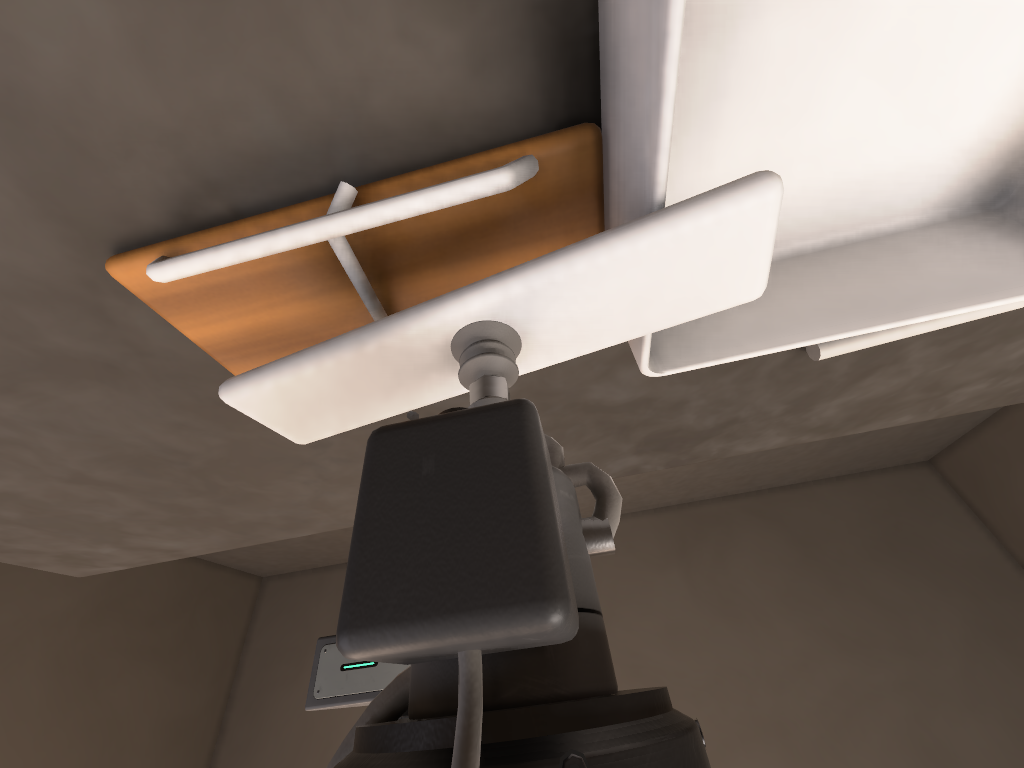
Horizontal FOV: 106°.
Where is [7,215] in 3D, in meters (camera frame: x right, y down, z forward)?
(-0.204, -0.068, 0.155)

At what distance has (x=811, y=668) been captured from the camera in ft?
5.00

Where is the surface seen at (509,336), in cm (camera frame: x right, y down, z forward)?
(-0.1, -1.6, 12.9)

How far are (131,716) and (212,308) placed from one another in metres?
2.32

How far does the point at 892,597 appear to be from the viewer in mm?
1600

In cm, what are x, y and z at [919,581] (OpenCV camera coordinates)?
(171.6, 83.2, 161.3)

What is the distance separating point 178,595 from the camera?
1769 mm

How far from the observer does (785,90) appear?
145 mm

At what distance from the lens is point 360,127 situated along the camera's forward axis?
144mm

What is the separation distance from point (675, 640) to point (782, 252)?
6.456 feet

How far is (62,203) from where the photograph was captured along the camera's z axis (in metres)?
0.15

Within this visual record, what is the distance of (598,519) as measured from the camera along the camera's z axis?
0.09 metres

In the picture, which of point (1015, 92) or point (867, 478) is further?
point (867, 478)

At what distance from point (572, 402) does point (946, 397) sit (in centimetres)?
35.6

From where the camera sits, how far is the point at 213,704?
181.8 centimetres

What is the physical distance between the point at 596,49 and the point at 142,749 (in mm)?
2568

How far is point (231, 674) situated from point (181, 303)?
263.3cm

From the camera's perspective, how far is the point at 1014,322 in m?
0.28

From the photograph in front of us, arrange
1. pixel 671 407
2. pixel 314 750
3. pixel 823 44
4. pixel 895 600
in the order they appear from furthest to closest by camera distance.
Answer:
pixel 314 750
pixel 895 600
pixel 671 407
pixel 823 44

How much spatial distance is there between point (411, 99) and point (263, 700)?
2647 millimetres

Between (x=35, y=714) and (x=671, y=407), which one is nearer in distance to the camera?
(x=671, y=407)

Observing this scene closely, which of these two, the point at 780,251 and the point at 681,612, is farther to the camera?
the point at 681,612

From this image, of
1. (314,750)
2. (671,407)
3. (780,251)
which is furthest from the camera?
(314,750)
